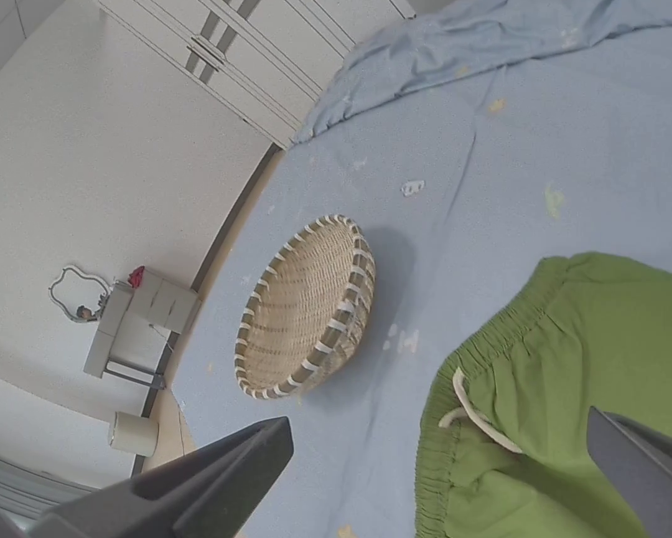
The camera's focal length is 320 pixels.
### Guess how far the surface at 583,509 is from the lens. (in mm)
145

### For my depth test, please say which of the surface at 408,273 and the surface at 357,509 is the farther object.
surface at 408,273

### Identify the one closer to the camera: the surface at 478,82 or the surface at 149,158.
surface at 478,82

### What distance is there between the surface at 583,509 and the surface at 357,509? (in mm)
239

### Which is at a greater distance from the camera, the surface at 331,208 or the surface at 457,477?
surface at 331,208

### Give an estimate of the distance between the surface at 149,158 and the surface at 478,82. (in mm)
2698

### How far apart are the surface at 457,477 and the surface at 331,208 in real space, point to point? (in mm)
554

